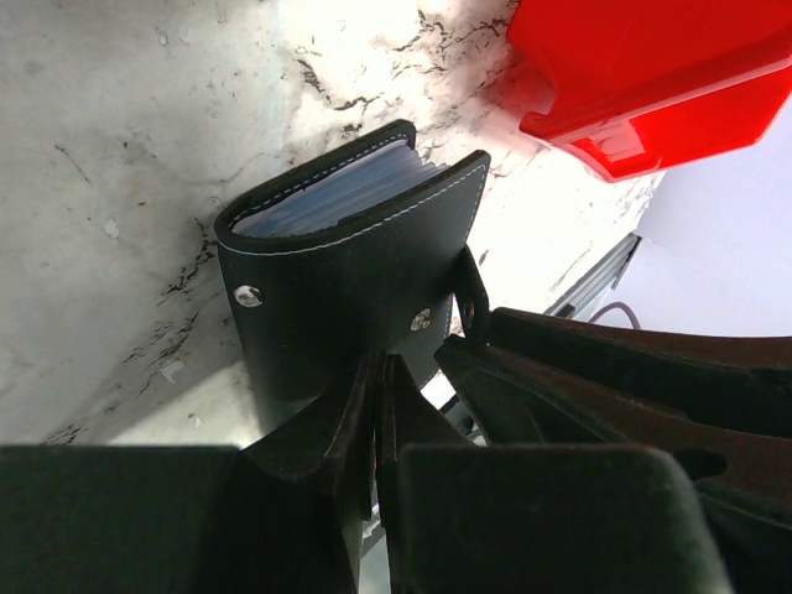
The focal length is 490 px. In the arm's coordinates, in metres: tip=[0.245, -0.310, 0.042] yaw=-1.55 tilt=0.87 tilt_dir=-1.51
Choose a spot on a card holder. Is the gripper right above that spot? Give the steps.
Card holder: at (339, 250)
Going straight down, the gripper lands at: (314, 318)
Error right in the picture ≈ -0.008 m, after correcting for the viewing angle (in raw pixels, the point is right of the landing spot)
Error up in the picture ≈ 0.050 m
Picture right, in the arm's axes = (cos(yaw), sin(yaw)) = (cos(-1.55), sin(-1.55)) = (0.021, -1.000)
Picture up, in the arm's axes = (-sin(yaw), cos(yaw)) = (1.000, 0.021)
Move = error right × picture right + error up × picture up = -0.008 × (0.021, -1.000) + 0.050 × (1.000, 0.021) = (0.050, 0.009) m
New position = tip + move = (0.245, -0.310) + (0.050, 0.009) = (0.295, -0.301) m
Distance to move = √(0.050² + 0.009²) = 0.051 m
Lined up (within 0.02 m)? 0.051 ≥ 0.02, so no
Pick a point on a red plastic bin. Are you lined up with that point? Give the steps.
Red plastic bin: at (670, 83)
Going straight down, the gripper lands at: (314, 318)
Error right in the picture ≈ 0.083 m
Error up in the picture ≈ 0.067 m
Picture right, in the arm's axes = (cos(yaw), sin(yaw)) = (cos(-1.55), sin(-1.55)) = (0.021, -1.000)
Picture up, in the arm's axes = (-sin(yaw), cos(yaw)) = (1.000, 0.021)
Move = error right × picture right + error up × picture up = 0.083 × (0.021, -1.000) + 0.067 × (1.000, 0.021) = (0.069, -0.082) m
New position = tip + move = (0.245, -0.310) + (0.069, -0.082) = (0.314, -0.392) m
Distance to move = √(0.069² + (-0.082)²) = 0.107 m
Lined up (within 0.02 m)? 0.107 ≥ 0.02, so no
